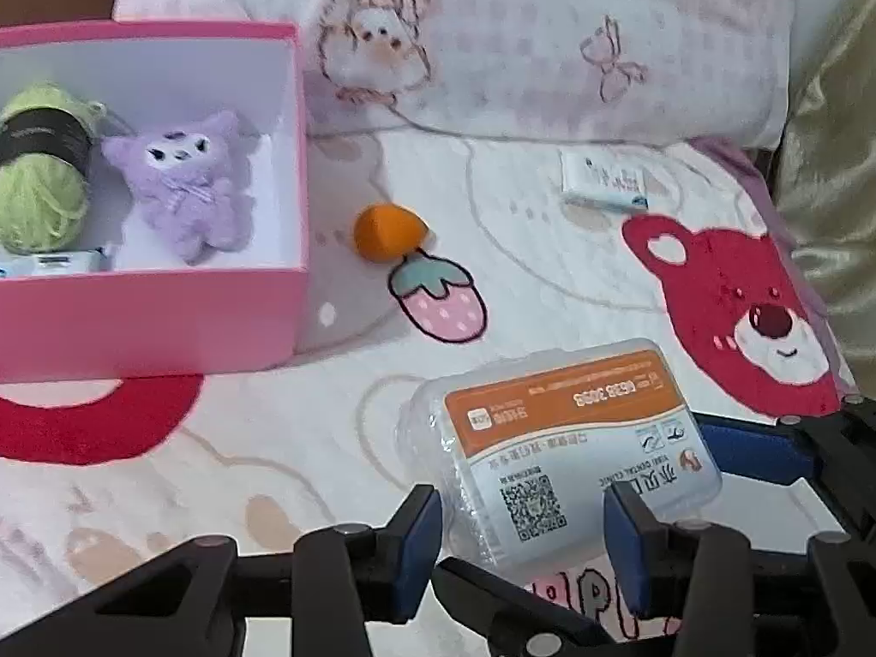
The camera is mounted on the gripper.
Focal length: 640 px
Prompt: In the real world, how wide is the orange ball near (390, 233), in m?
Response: 0.044 meters wide.

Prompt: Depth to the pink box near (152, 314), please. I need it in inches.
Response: Somewhere near 11.2 inches.

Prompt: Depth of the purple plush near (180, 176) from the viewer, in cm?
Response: The depth is 36.8 centimeters.

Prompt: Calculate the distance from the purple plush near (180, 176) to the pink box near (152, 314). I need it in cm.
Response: Roughly 13.3 centimeters.

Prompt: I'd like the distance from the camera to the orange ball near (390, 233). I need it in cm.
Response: About 41.8 centimeters from the camera.

